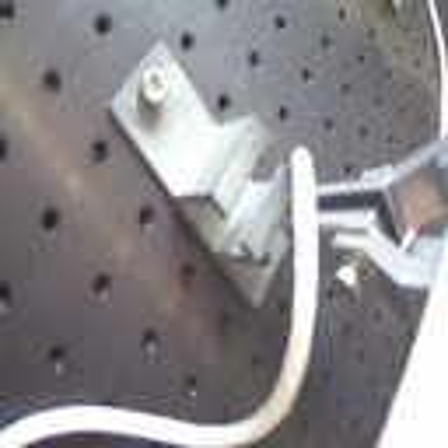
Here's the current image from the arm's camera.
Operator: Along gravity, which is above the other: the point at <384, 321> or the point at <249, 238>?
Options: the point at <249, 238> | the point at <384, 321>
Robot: the point at <249, 238>
